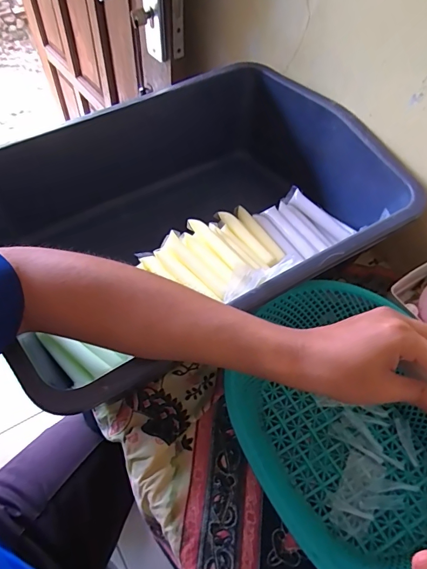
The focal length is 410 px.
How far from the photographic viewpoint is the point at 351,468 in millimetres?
451

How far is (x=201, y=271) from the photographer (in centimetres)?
47.6

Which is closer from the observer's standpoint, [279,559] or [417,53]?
[279,559]

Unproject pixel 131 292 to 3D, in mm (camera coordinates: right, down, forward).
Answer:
(-67, 6, 332)

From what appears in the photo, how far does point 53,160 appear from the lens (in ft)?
1.865

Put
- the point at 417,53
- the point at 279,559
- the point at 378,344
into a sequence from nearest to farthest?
the point at 378,344, the point at 279,559, the point at 417,53

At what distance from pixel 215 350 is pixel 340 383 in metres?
0.098

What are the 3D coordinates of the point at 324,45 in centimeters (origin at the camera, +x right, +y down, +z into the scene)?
(15.0, -32.6, 56.0)

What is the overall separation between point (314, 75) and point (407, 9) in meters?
0.169

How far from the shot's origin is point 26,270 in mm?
330

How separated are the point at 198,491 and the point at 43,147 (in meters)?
0.473

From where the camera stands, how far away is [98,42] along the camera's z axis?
957 millimetres

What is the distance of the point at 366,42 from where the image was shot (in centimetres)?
50.4

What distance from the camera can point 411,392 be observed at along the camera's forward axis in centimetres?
31.5

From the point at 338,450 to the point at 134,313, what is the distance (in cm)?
29.5

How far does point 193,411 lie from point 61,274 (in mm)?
237

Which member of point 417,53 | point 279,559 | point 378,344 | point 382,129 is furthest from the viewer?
point 382,129

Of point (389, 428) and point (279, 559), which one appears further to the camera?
point (389, 428)

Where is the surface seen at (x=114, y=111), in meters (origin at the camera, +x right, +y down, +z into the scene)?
(-0.138, -0.241, 0.563)

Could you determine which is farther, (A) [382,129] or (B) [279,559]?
(A) [382,129]

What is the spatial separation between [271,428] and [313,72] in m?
0.498

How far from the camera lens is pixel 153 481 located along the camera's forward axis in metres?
0.437

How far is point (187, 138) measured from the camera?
65.1 cm
